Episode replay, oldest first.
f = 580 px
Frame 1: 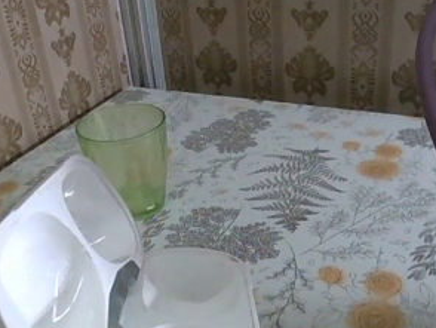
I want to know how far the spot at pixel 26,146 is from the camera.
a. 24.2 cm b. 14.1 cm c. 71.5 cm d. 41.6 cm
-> c
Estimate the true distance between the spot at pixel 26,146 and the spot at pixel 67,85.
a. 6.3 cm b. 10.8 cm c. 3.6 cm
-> b
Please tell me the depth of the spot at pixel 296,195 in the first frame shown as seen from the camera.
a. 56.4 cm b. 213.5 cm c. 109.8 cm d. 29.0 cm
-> a
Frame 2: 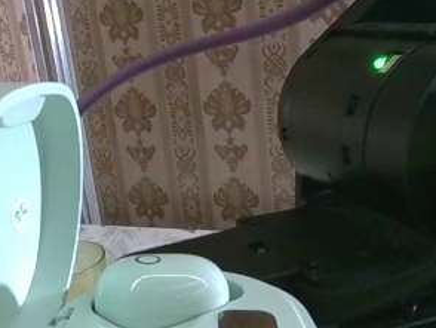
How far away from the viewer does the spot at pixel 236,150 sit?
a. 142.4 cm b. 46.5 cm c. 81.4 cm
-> c
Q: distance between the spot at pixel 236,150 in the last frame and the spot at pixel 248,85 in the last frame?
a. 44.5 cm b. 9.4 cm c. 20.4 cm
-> b
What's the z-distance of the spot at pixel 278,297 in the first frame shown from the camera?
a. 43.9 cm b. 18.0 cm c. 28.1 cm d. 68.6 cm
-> a
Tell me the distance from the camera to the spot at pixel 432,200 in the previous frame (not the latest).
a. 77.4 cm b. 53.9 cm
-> b
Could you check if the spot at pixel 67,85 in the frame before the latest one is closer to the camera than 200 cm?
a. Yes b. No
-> a
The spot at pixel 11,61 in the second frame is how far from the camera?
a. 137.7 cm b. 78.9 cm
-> b
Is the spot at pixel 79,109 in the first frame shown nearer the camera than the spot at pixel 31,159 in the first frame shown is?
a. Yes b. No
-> b
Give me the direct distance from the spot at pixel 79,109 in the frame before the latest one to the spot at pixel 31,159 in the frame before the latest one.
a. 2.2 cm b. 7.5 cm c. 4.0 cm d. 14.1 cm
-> d
